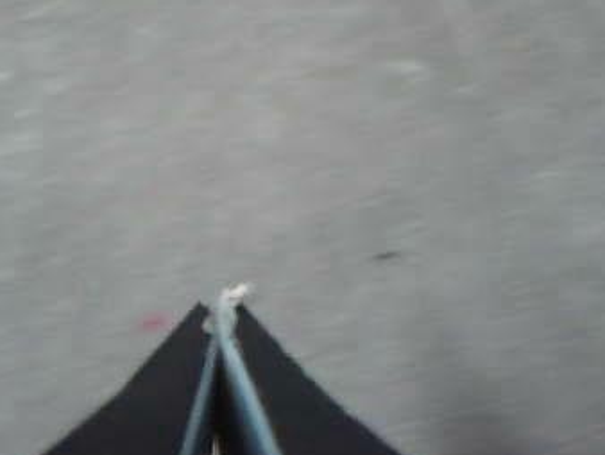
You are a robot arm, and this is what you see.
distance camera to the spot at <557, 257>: 0.275 m
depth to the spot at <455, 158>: 0.321 m
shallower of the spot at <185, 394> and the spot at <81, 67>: the spot at <185, 394>
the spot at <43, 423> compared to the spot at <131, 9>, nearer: the spot at <43, 423>
